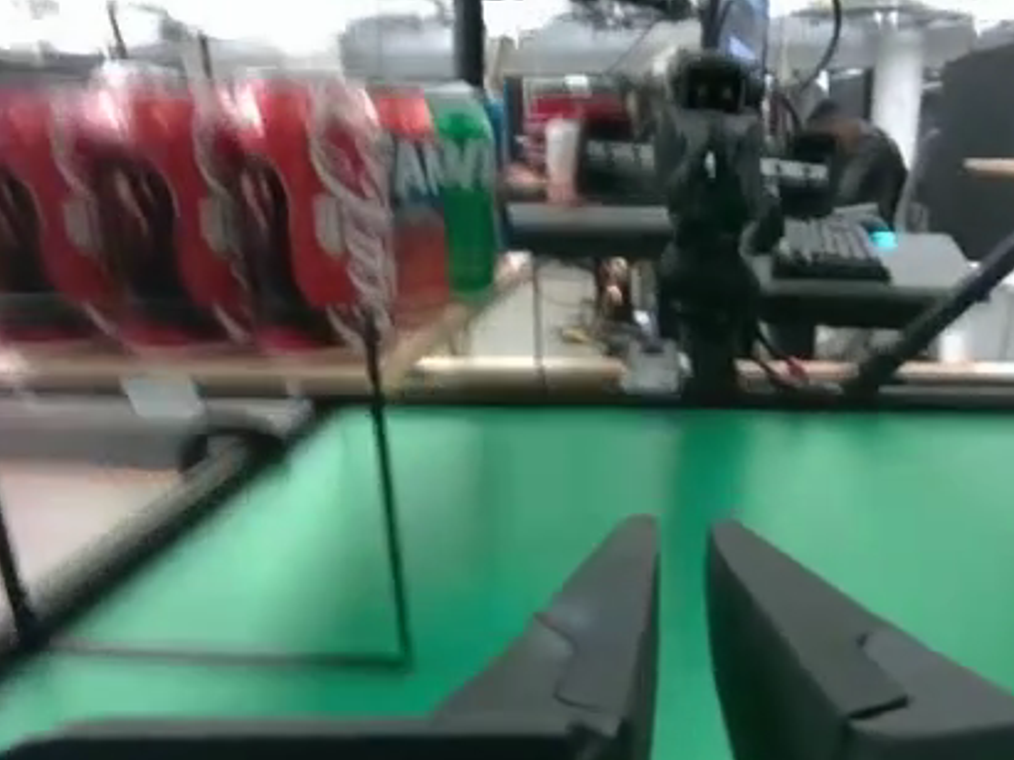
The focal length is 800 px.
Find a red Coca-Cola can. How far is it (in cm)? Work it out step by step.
Location: (314, 178)
Endpoints: (306, 75), (324, 349)
Size in pixels = sqrt((324 - 306)^2 + (349 - 75)^2) = 275 px
True size ≈ 11.3 cm
Distance from the camera = focal length * true size / size in pixels = 800 * 11.3 / 275 = 32.9 cm
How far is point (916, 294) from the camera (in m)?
0.996
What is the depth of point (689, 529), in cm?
53.4
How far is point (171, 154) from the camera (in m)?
0.336
